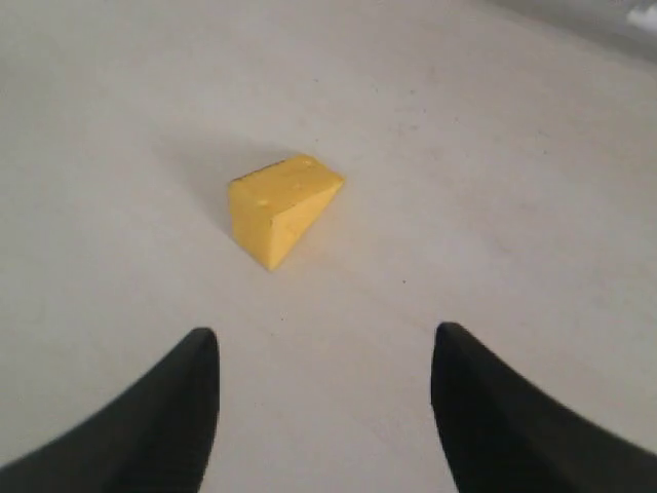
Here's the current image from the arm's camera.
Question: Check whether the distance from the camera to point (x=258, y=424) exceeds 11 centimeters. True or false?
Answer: true

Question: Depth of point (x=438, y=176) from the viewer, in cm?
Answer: 29.5 centimeters

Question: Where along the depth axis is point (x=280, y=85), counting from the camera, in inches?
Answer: 13.6 inches

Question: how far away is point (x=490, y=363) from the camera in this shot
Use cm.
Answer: 9.7 centimeters

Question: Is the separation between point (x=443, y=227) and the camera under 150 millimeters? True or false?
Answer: false

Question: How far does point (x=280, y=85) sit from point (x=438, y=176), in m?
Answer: 0.128 meters

